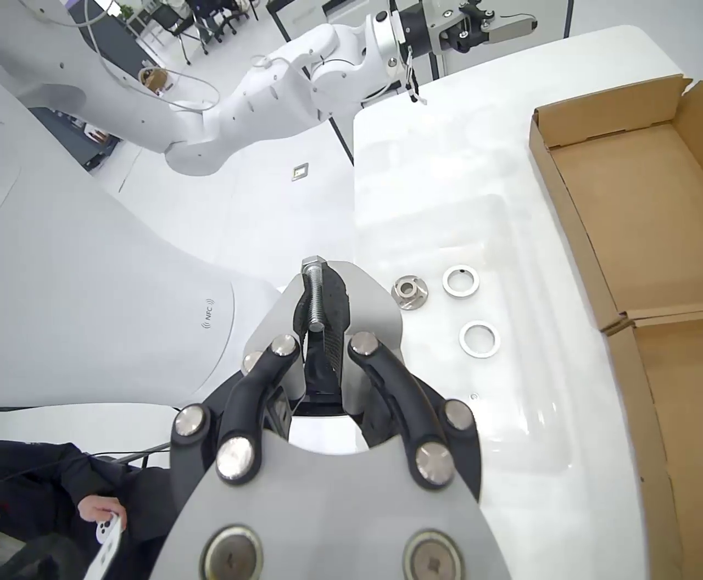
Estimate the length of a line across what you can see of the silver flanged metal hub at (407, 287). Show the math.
Actual size ≈ 5.3 cm
Edges: (400, 278), (420, 306)
Size in pixels = √((420 - 400)² + (306 - 278)²) = 34 px
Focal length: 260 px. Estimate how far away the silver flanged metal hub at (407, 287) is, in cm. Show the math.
Depth = focal length · actual size / size in pixels = 260 · 5.3 / 34 = 40.5 cm
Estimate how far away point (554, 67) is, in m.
0.446
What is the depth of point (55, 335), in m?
0.205
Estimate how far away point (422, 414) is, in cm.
6.6
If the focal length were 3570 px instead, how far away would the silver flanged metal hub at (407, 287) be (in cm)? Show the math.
Depth = focal length · actual size / size in pixels = 3570 · 5.3 / 34 = 556.5 cm
